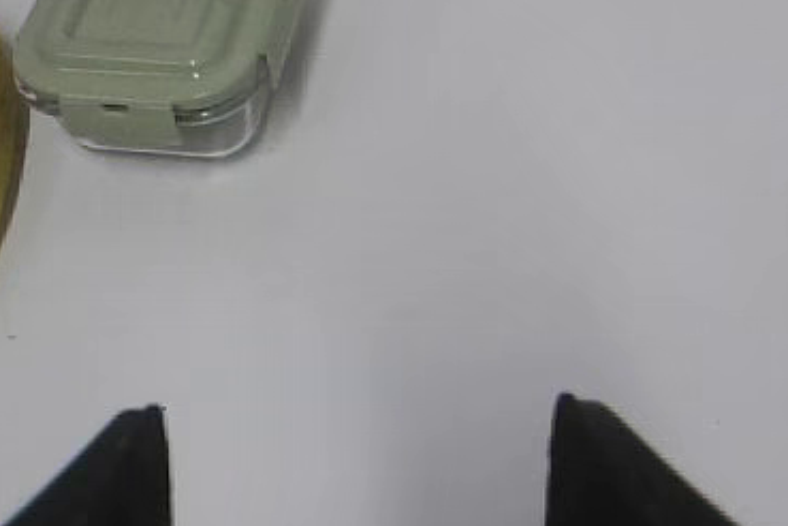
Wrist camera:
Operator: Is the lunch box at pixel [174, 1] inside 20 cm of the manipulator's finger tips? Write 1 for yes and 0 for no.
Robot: 0
